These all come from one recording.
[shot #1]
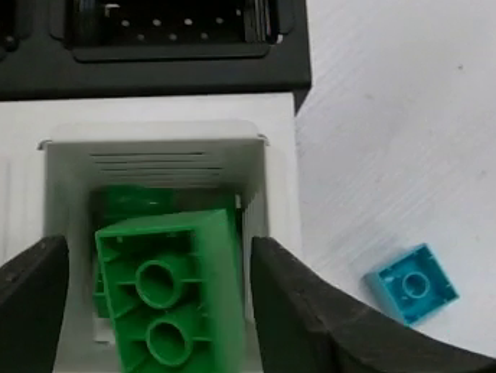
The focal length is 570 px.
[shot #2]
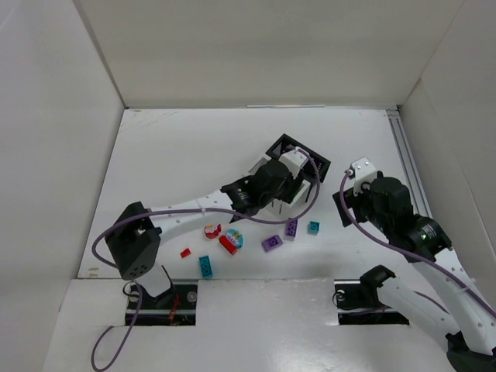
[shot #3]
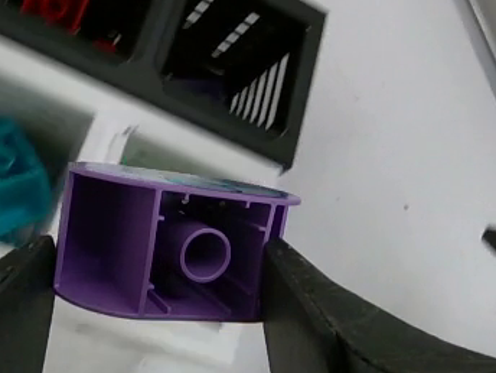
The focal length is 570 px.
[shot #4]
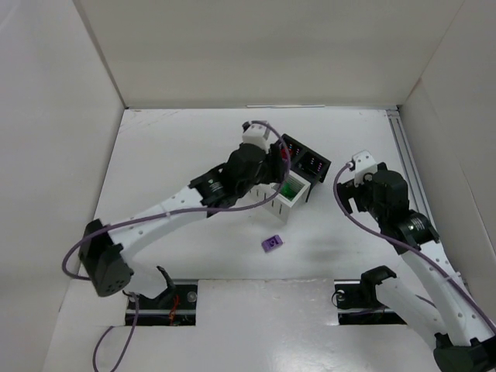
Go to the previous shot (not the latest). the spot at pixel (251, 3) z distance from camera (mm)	332
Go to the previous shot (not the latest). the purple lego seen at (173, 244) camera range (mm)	134
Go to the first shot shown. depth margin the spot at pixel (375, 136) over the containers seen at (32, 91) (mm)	147
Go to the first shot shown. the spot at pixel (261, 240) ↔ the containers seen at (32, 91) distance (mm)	101
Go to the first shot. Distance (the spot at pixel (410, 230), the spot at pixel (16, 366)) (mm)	258
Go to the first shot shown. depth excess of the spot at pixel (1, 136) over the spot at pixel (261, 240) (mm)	41
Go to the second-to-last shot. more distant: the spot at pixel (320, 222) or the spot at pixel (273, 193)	spot at pixel (320, 222)
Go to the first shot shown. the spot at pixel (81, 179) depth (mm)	229
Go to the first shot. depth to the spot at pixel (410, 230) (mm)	323
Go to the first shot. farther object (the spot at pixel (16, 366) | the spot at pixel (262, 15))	spot at pixel (262, 15)
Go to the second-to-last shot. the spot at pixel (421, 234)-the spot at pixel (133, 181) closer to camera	spot at pixel (133, 181)
